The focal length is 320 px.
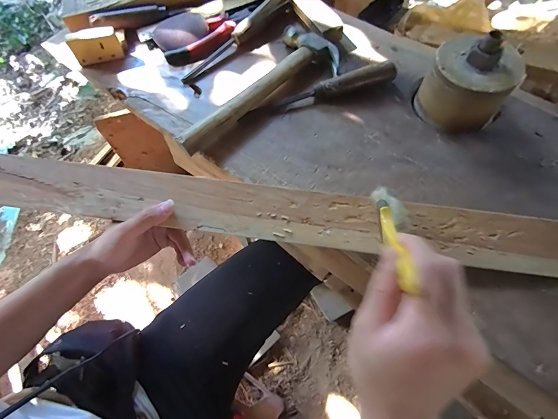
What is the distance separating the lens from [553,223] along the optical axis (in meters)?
0.37

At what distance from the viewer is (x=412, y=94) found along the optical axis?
48.4 centimetres

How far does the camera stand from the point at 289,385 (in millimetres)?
974

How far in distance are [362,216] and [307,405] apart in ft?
2.71

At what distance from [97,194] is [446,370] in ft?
1.22

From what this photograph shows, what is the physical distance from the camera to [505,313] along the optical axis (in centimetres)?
34.8

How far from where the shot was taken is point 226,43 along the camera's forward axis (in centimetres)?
52.5

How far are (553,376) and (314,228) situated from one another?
0.870 ft

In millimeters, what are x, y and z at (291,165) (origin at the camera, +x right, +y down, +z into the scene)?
(16, -60, 432)

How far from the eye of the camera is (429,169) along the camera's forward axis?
424 mm

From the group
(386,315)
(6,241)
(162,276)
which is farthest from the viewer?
(6,241)

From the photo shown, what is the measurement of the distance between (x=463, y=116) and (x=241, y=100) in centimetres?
29.7

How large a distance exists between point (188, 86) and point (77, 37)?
19.7 cm

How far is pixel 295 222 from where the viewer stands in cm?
35.9

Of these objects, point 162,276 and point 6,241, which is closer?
point 162,276

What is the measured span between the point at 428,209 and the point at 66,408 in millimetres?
489

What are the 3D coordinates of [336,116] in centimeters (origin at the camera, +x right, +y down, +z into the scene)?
(8.2, -13.5, 46.7)

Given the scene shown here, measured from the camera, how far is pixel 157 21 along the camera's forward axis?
556 millimetres

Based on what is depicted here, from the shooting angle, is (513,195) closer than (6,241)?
Yes

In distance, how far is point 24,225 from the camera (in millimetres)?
1442

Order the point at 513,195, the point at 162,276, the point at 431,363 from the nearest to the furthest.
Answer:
1. the point at 431,363
2. the point at 513,195
3. the point at 162,276

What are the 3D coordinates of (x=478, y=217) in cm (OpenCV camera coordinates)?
(21.8, 0.8, 36.3)
